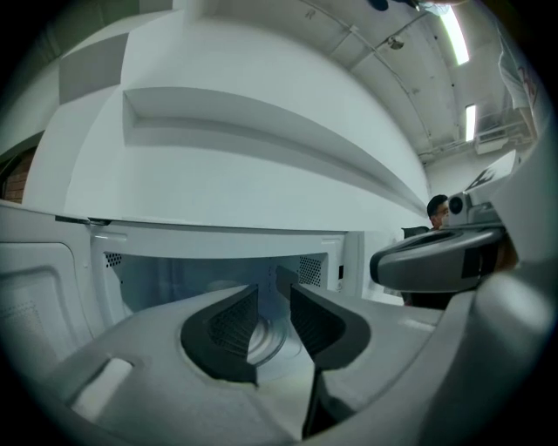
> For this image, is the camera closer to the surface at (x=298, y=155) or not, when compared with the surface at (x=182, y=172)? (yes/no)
no
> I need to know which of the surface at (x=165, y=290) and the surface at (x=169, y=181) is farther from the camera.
surface at (x=169, y=181)
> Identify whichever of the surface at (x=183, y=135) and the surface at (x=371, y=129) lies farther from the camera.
surface at (x=371, y=129)
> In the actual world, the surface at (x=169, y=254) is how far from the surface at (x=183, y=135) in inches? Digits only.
21.6
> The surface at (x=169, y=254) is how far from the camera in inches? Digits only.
4.0
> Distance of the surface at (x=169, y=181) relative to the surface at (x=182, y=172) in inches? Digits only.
2.2
